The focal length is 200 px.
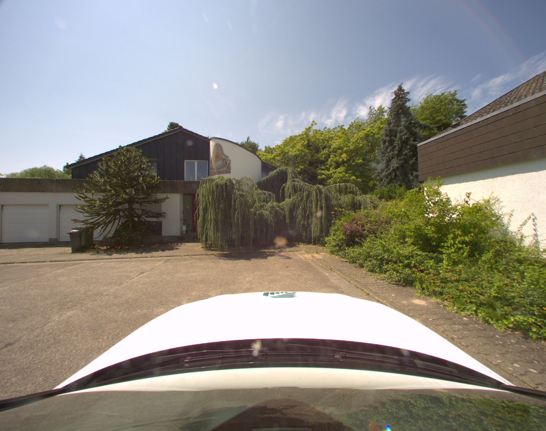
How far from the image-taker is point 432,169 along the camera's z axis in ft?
24.6

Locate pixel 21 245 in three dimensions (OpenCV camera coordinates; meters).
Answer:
(-14.13, 1.68, 11.30)

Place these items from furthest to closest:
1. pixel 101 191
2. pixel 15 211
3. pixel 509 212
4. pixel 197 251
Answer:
pixel 15 211
pixel 101 191
pixel 197 251
pixel 509 212

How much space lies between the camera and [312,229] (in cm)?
997

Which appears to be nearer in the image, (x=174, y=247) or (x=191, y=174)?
(x=174, y=247)

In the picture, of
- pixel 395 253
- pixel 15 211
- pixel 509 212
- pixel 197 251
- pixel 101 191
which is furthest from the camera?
pixel 15 211

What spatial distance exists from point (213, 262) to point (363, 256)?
4830mm

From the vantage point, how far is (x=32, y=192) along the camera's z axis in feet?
36.7

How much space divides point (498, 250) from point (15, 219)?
2027 cm

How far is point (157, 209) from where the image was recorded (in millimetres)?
12185

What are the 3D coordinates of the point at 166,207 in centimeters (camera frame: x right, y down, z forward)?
(-657, -40, 1221)

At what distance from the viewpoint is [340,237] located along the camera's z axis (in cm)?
707

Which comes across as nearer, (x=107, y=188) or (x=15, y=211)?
(x=107, y=188)

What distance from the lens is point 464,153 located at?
6331 mm

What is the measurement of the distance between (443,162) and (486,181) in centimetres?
145

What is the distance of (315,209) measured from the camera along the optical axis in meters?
9.93

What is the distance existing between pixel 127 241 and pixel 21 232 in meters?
7.38

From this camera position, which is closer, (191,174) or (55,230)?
(55,230)

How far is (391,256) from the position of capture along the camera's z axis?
4841 millimetres

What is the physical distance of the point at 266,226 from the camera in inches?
381

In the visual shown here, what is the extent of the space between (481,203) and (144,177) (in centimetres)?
1429

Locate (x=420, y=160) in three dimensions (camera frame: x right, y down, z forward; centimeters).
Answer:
(560, -207, 796)

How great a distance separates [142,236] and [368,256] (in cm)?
1086
